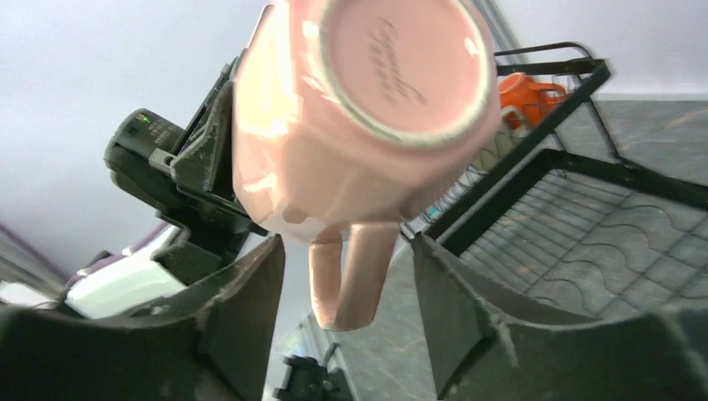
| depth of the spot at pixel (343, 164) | 94 mm. |
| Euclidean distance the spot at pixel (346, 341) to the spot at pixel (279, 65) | 706 mm. |
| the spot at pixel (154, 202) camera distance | 304 mm. |
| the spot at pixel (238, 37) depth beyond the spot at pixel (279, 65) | 577 mm. |
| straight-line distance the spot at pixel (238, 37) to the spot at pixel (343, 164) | 679 mm. |
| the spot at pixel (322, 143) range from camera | 91 mm. |
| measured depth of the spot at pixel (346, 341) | 723 mm. |
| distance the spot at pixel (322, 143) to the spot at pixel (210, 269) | 275 mm. |
